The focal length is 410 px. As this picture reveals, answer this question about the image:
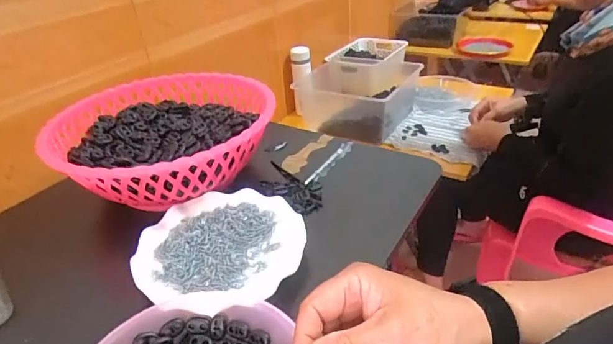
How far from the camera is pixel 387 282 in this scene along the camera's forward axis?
0.28 metres

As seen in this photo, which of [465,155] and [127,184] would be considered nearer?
[127,184]

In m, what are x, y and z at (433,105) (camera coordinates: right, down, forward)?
(0.386, -0.203, 1.251)

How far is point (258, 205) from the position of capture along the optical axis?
511 mm

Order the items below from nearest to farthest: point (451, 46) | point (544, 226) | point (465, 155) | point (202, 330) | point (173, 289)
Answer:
point (202, 330) < point (173, 289) < point (544, 226) < point (465, 155) < point (451, 46)

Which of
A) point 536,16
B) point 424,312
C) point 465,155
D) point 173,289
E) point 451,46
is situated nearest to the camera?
point 424,312

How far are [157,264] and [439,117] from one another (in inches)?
39.04

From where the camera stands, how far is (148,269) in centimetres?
43.3

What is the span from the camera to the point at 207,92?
0.68 m

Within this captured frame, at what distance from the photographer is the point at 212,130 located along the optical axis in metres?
0.54

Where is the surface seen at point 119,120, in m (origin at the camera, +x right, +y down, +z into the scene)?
(-0.272, -0.074, 0.598)

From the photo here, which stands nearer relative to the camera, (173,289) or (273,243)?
(173,289)

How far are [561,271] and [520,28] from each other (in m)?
1.31

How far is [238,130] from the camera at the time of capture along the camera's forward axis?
0.54 meters

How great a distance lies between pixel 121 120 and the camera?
1.956ft

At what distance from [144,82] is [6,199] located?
291mm

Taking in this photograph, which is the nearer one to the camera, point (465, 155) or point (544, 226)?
point (544, 226)

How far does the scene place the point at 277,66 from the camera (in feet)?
3.75

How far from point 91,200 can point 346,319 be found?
0.42 metres

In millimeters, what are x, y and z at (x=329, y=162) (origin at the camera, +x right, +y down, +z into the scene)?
(35, -14, 612)

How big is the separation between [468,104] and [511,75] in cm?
104.8

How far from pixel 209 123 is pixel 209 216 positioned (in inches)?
5.19

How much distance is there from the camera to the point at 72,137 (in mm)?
566
